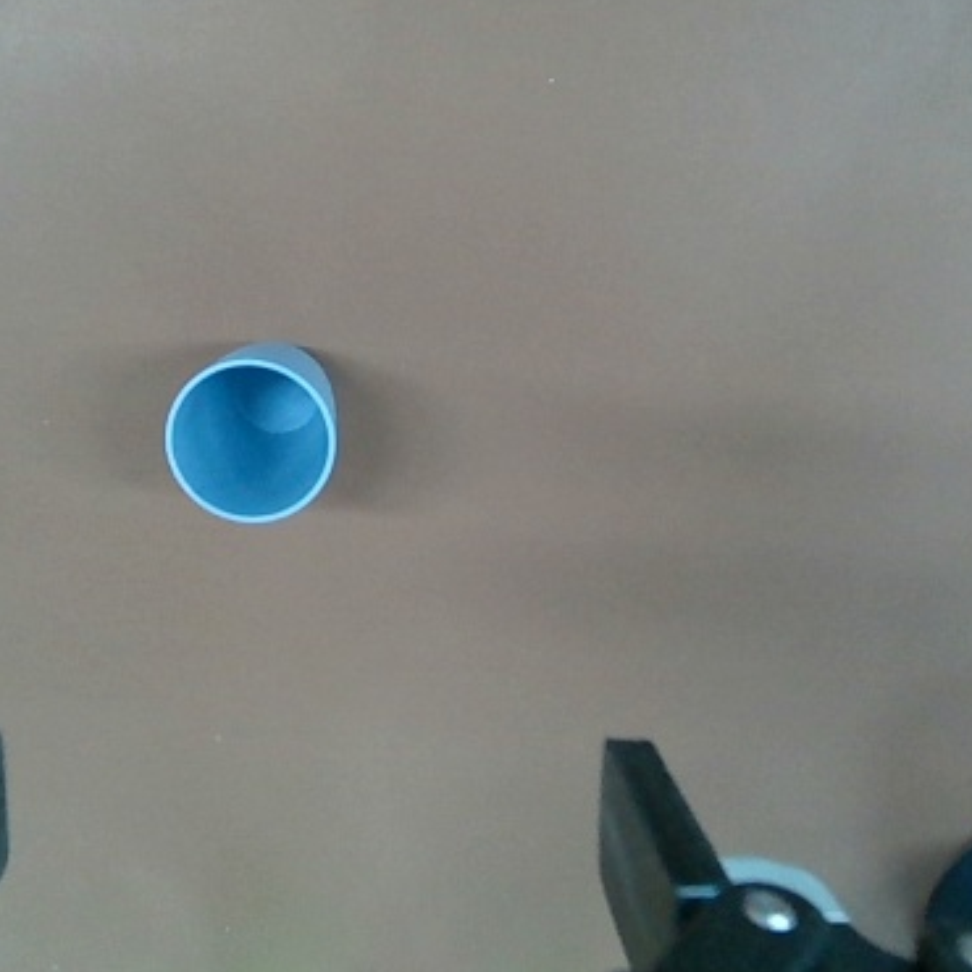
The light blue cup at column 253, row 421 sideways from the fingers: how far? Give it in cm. To be in line with the light blue cup at column 253, row 421, the fingertips should slide 5.6 cm to the left.
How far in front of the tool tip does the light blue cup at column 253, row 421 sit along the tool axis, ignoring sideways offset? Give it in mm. Looking down the gripper's axis, the fingertips are behind the light blue cup at column 253, row 421 by 413 mm.
